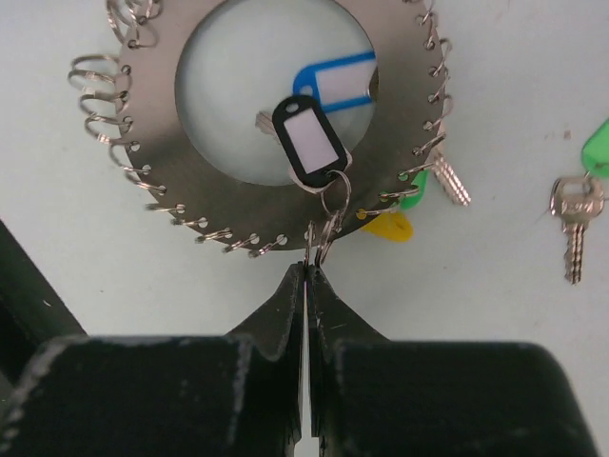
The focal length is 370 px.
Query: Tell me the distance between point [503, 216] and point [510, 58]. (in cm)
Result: about 7.5 centimetres
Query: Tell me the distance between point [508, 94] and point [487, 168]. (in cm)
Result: about 3.6 centimetres
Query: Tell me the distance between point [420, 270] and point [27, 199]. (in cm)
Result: about 19.0 centimetres
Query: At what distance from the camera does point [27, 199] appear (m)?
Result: about 0.172 metres
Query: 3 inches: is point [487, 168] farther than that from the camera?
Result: yes
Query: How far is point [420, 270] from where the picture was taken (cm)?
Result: about 18.3 centimetres
